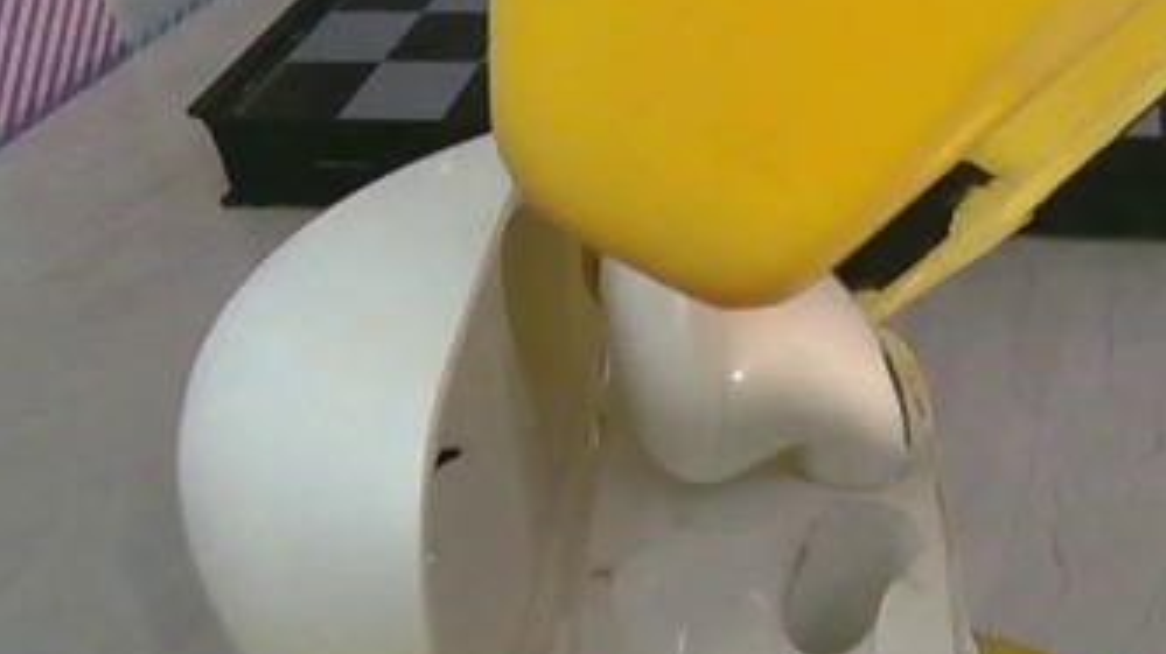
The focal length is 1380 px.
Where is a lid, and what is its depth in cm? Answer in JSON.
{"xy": [393, 396], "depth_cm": 5.5}
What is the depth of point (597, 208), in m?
0.061
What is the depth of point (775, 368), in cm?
7.2
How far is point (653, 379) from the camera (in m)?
0.072
